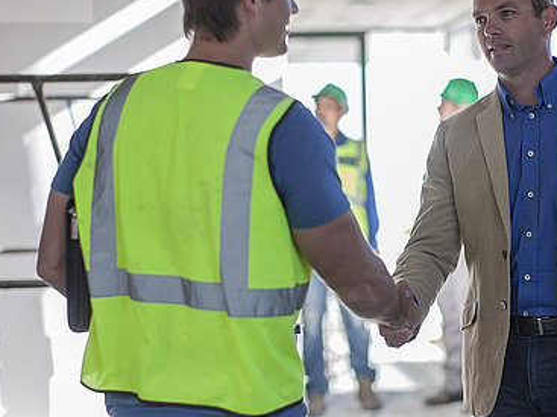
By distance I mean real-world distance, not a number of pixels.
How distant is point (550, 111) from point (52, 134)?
1.99m

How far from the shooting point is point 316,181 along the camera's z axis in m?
1.30

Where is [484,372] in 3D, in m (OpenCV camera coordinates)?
(0.41, 0.32, 2.02)

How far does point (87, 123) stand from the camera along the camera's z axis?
1.43 metres

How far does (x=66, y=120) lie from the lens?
3.98 meters

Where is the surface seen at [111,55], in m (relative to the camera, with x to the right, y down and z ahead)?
(-0.63, -0.58, 3.91)

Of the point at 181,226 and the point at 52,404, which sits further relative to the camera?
the point at 52,404

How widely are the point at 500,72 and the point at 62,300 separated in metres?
2.38

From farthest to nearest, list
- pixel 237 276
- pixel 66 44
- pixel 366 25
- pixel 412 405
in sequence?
pixel 366 25 > pixel 412 405 > pixel 66 44 > pixel 237 276

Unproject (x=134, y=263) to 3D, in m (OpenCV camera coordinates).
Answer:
(-0.19, 0.07, 1.35)

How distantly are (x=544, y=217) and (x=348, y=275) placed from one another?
745 mm

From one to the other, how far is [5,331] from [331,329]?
4.35 m

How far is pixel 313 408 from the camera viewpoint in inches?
207

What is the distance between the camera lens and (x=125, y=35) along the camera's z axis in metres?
3.89

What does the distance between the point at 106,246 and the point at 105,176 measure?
95mm

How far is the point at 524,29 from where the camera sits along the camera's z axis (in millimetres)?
2047

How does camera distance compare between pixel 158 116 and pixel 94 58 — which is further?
pixel 94 58

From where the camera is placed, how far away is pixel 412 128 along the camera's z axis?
32.0 ft

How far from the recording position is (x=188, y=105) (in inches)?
52.0

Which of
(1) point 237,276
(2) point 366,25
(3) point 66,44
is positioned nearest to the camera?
(1) point 237,276

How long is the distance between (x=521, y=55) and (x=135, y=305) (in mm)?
1047

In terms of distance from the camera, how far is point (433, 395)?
18.1 feet
